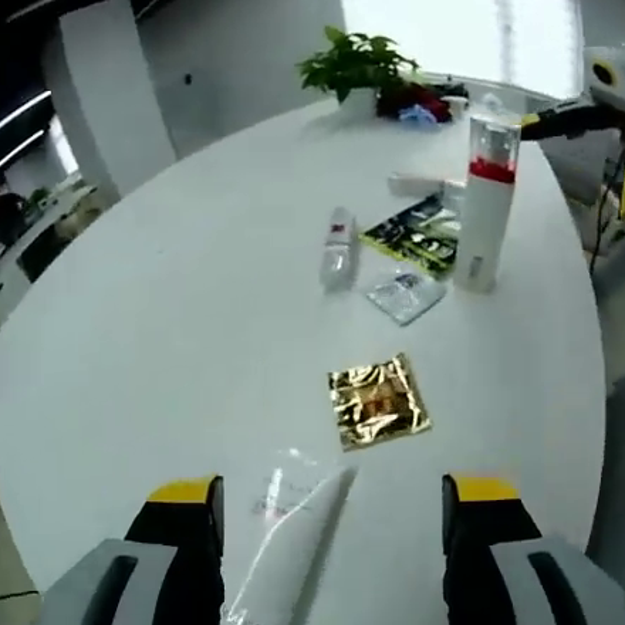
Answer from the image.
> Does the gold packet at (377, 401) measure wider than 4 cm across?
yes
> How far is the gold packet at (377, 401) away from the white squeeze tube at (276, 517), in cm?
11.0
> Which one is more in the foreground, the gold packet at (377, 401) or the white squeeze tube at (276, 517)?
white squeeze tube
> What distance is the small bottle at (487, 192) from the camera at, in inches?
7.1
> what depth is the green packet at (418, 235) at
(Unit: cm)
32.3
